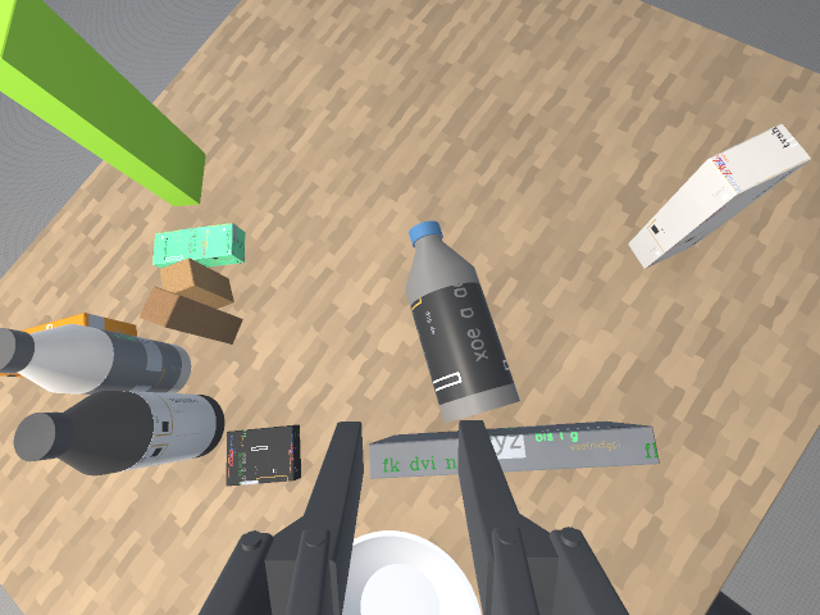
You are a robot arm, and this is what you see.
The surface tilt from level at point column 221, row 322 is 90°.
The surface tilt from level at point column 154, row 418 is 90°.
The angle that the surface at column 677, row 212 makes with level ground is 90°.
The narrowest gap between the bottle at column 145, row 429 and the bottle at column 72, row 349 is 1.1 cm.
